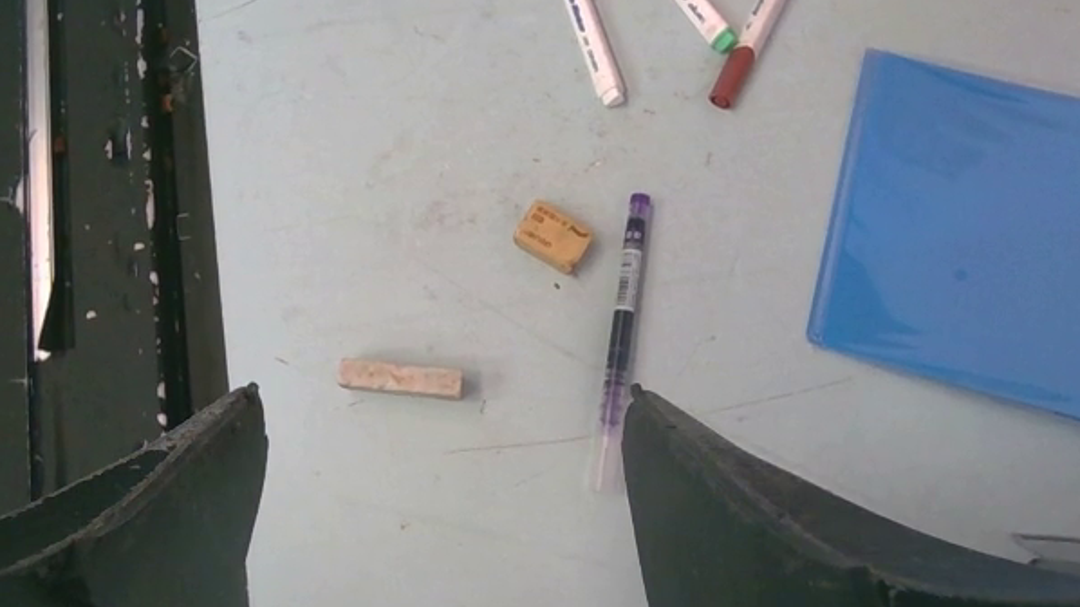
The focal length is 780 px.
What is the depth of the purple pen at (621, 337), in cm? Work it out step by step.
Actual size ≈ 13.9 cm
Endpoints: (605, 489), (637, 193)
Size in the image = √((637 - 605)² + (489 - 193)²) = 298 px
Depth = focal length × actual size / size in the image = 780 × 13.9 / 298 = 36.4 cm
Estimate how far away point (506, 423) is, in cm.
35.4
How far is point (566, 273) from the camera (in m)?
0.363
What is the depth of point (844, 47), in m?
0.395
